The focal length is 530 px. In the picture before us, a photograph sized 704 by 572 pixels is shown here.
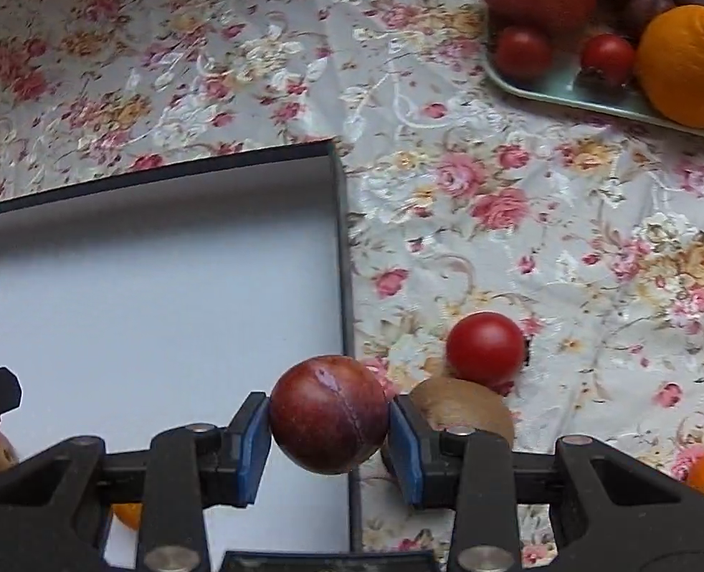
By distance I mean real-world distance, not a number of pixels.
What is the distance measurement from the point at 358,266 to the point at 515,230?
3.22 inches

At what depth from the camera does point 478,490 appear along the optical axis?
7.4 centimetres

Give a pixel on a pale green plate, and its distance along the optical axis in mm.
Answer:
(567, 90), 275 mm

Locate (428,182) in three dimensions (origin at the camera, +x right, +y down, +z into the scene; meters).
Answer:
(0.040, -0.054, 0.276)

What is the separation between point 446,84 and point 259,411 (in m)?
0.24

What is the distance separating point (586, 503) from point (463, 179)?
224 mm

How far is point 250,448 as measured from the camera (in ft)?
0.33

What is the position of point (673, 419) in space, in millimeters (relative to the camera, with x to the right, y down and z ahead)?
(156, 65, 220)

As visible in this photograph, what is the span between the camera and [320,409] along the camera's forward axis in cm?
11.7

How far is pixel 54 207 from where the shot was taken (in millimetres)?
281

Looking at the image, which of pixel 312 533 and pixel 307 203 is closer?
pixel 312 533

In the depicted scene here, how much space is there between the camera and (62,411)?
0.27 metres

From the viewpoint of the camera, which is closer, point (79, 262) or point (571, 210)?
point (571, 210)

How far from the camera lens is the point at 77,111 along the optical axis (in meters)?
0.34

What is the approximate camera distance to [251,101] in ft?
1.02

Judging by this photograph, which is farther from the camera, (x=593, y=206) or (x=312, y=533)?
(x=593, y=206)

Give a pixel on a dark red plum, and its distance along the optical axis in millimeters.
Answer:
[327,414], 117 millimeters

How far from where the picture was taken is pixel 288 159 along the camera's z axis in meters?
0.25

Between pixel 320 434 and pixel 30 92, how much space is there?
390 millimetres
